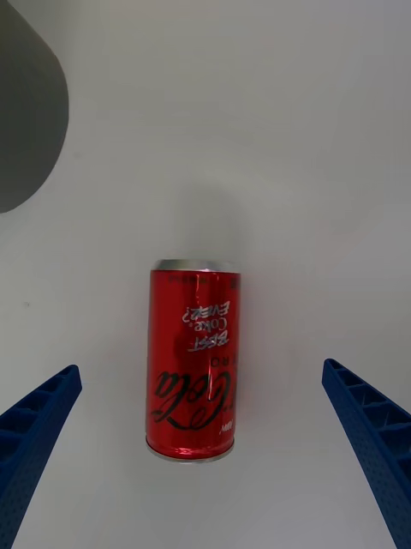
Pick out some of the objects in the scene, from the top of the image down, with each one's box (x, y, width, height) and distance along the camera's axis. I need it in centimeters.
- gray cylindrical object: [0, 0, 68, 213]; 22.5 cm
- red soda can: [146, 260, 94, 201]; 17.2 cm

